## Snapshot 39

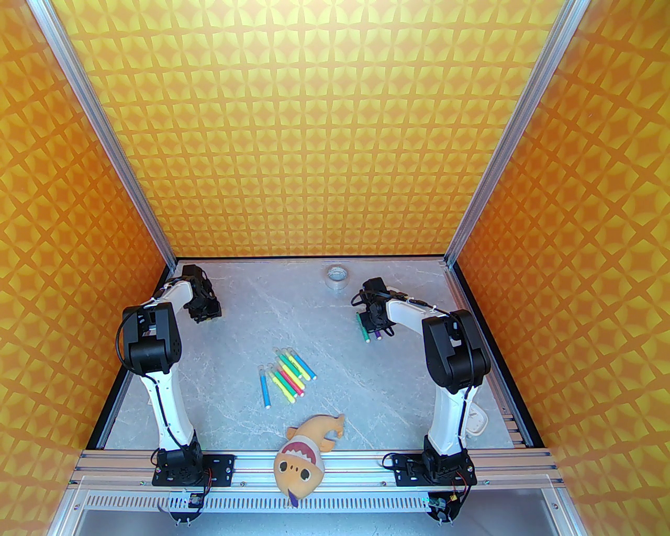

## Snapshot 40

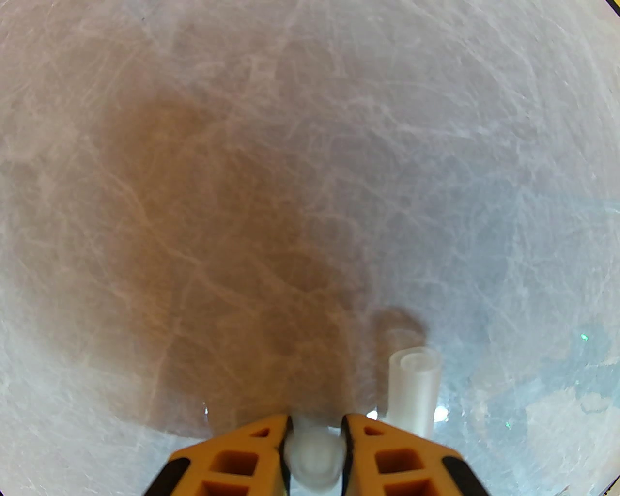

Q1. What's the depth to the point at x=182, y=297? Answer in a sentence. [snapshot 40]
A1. The point at x=182, y=297 has a depth from the camera of 3.1 in.

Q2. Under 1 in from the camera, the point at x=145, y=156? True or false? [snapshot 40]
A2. False

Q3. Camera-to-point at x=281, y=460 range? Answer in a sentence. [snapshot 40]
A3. The z-distance from the camera to the point at x=281, y=460 is 2.7 in.

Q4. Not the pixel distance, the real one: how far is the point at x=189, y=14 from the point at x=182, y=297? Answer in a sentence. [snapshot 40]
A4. The distance separating the point at x=189, y=14 and the point at x=182, y=297 is roughly 3.1 in.

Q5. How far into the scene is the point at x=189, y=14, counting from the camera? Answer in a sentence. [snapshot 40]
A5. The z-distance from the camera to the point at x=189, y=14 is 2.5 in.

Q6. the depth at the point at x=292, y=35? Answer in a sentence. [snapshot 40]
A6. Seen from the camera, the point at x=292, y=35 lies at a depth of 2.7 in.

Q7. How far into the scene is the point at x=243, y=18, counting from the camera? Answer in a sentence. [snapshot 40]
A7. The estimated depth of the point at x=243, y=18 from the camera is 2.6 in.

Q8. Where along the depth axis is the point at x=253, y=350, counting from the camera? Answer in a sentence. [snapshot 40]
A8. Along the camera's viewing axis, the point at x=253, y=350 is 3.4 in out.

